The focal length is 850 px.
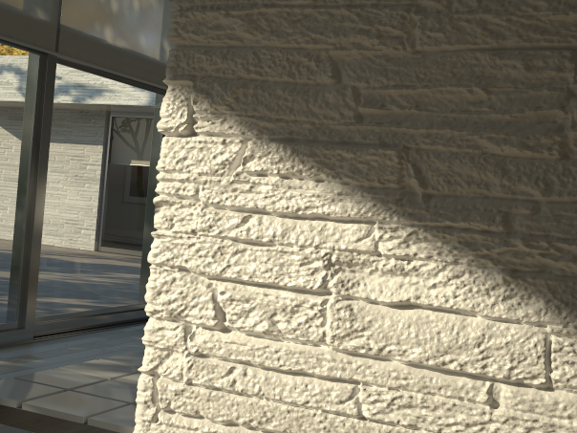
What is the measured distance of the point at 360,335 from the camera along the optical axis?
3.36 ft

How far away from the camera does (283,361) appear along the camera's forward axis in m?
1.06

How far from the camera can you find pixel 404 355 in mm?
1002

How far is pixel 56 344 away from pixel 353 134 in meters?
5.41

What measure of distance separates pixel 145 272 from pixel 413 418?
267 inches

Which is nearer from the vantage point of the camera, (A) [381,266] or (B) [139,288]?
(A) [381,266]

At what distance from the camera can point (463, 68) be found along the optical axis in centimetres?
99

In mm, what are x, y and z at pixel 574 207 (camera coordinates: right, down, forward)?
(310, -9, 939)

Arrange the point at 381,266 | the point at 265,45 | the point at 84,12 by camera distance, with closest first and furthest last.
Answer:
the point at 381,266 < the point at 265,45 < the point at 84,12

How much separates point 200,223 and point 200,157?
0.29 feet

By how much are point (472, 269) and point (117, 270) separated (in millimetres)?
6449

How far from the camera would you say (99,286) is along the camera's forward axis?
6.98 m

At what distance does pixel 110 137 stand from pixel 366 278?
6152 millimetres

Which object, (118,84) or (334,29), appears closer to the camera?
(334,29)

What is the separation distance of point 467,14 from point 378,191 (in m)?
0.23

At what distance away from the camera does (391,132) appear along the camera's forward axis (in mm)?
1020

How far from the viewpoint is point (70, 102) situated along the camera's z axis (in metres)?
6.42

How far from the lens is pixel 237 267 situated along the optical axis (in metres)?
1.09

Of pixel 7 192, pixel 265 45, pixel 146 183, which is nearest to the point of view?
pixel 265 45

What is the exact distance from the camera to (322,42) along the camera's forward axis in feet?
3.46

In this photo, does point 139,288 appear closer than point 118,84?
No

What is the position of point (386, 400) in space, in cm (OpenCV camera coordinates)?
(12, 22, 101)

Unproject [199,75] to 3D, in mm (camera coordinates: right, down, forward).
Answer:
(-119, -188, 1124)
